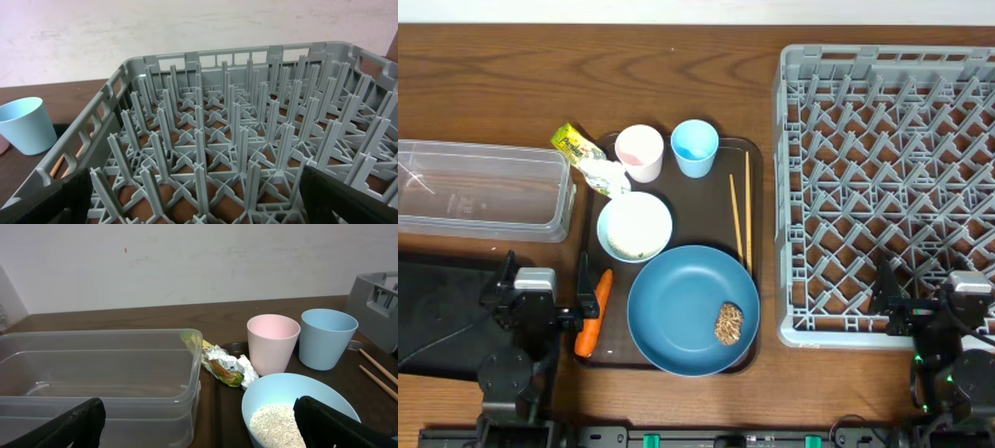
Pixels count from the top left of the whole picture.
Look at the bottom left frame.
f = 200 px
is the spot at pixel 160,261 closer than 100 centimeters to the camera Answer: Yes
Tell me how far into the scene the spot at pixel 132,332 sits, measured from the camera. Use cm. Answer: 29.8 centimeters
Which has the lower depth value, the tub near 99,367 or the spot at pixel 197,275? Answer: The tub near 99,367
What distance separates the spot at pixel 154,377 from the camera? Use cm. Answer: 33.6 centimeters
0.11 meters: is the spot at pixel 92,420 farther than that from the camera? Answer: No
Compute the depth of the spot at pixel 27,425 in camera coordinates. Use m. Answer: 0.227 meters
